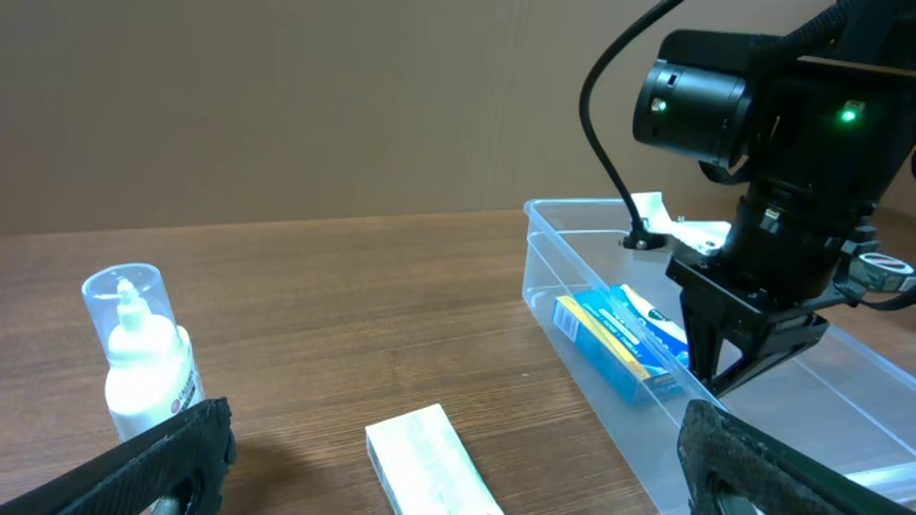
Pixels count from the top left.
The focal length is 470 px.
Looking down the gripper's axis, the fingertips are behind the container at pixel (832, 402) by 15.1 centimetres.
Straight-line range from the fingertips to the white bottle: 18.0 centimetres.
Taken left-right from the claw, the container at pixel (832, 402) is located 23.7 centimetres to the right.
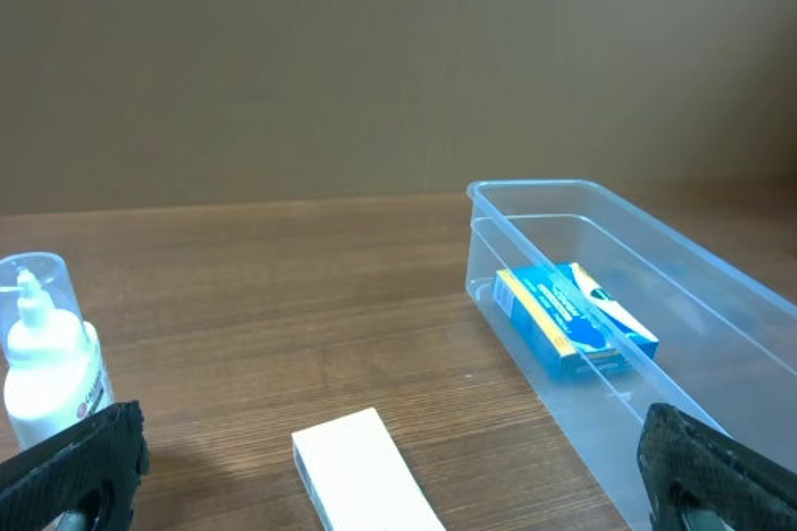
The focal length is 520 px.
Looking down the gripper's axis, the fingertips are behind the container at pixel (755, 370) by 18.7 centimetres.
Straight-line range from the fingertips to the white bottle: 18.0 centimetres.
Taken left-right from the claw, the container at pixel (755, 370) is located 22.9 centimetres to the right.
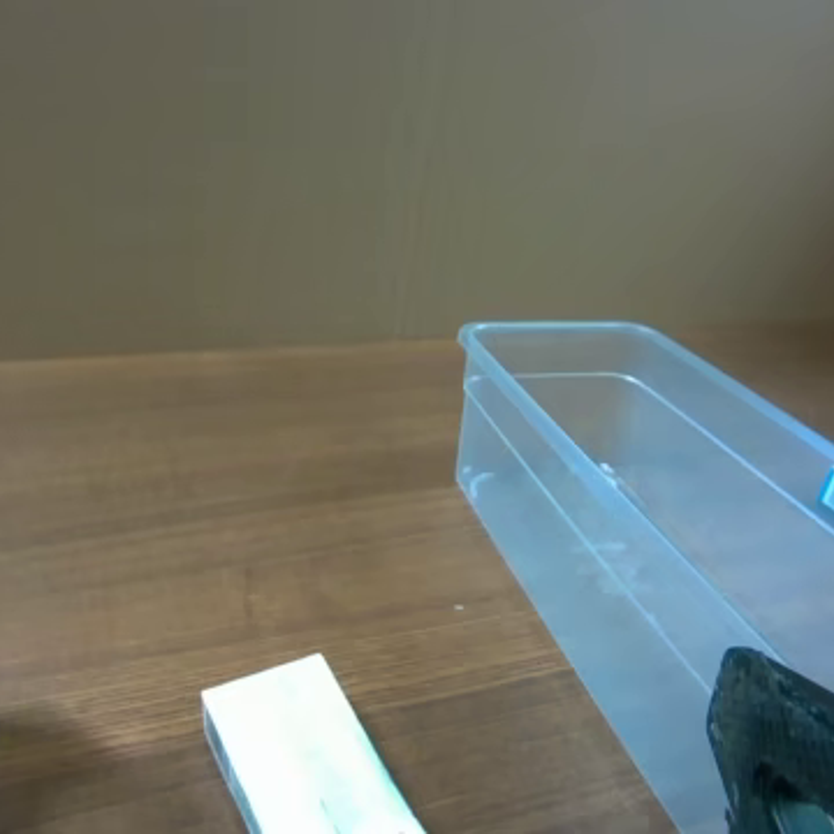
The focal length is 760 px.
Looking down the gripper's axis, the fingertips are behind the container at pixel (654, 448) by 33.5 centimetres.
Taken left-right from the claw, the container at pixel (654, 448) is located 18.4 centimetres to the right.
